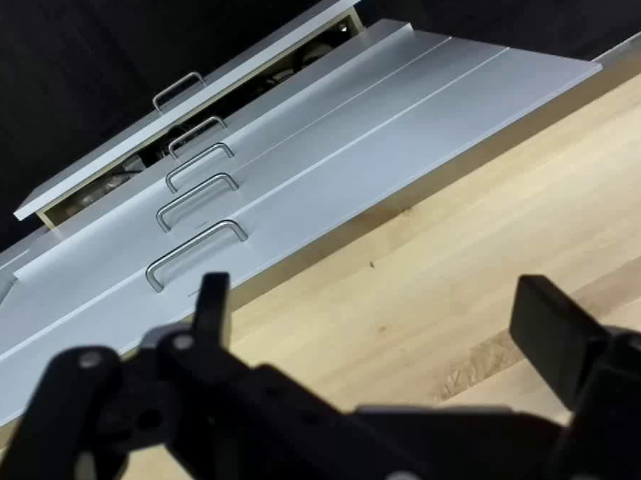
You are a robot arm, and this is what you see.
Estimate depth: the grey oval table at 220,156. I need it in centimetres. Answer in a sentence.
I can't spot any grey oval table.
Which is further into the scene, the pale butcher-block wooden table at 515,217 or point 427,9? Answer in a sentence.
Between the pale butcher-block wooden table at 515,217 and point 427,9, the one lying at greater depth is point 427,9.
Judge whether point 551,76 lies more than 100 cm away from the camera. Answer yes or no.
No.
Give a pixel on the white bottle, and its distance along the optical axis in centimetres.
I can't find the white bottle in this picture.
